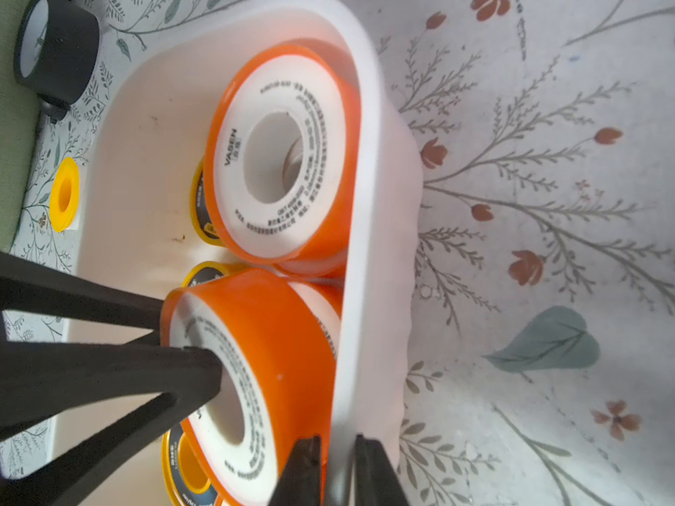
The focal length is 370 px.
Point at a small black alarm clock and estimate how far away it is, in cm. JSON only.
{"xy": [56, 45], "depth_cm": 32.8}
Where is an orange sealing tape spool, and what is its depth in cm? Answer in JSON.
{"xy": [287, 106], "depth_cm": 13.0}
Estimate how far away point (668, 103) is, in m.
0.114
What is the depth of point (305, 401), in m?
0.109
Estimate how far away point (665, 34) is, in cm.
11.6
